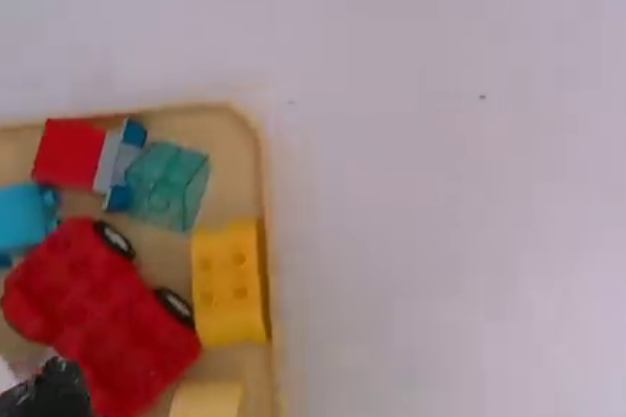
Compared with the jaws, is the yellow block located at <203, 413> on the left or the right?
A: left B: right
A: left
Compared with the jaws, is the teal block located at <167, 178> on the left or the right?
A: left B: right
A: left
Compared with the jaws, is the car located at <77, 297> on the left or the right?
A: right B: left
B: left
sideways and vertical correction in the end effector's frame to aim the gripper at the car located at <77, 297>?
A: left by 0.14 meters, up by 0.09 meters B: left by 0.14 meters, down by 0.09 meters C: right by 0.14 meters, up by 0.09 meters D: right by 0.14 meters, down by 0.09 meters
B: left by 0.14 meters, down by 0.09 meters
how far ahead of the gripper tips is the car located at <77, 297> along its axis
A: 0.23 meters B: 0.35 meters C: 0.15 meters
C: 0.15 meters
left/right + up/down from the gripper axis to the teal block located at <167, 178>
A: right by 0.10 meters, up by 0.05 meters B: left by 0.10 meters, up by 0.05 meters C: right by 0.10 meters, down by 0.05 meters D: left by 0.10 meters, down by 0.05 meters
D: left by 0.10 meters, down by 0.05 meters
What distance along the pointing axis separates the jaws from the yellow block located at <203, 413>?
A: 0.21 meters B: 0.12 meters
B: 0.12 meters
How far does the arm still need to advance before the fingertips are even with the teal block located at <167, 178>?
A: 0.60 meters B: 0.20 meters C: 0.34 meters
B: 0.20 meters
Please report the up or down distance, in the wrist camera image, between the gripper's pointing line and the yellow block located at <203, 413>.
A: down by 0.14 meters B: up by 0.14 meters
A: down by 0.14 meters
